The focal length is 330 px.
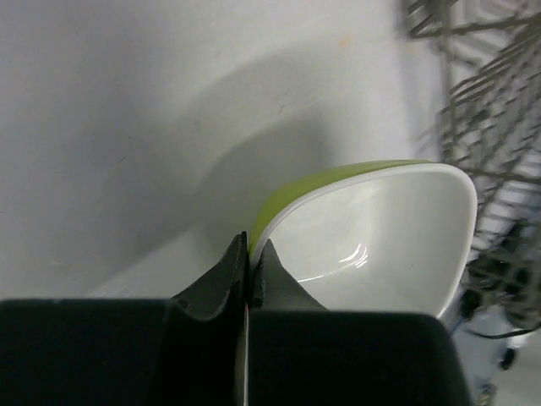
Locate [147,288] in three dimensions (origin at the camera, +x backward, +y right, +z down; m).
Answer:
(-0.158, -0.058, 0.040)

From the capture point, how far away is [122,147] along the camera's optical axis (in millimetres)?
133

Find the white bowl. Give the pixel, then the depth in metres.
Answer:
(380, 238), 0.199 metres

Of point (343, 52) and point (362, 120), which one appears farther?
point (362, 120)

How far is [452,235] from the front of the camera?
6.75 inches

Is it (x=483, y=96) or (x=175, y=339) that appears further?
(x=483, y=96)

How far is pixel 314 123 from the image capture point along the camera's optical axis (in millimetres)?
196

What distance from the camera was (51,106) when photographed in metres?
0.11

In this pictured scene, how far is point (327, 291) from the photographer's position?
20.2 cm

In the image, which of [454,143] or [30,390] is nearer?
[30,390]

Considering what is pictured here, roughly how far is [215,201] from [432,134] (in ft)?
0.71

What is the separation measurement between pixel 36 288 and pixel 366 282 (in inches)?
6.61

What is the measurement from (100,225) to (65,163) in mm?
28

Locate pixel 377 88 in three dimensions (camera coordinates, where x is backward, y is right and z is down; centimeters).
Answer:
(-22.3, 7.3, -7.9)

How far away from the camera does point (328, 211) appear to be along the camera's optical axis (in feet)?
0.63

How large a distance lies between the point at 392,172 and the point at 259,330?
10.5 cm

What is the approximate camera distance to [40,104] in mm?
112

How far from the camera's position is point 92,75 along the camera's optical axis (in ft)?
0.39
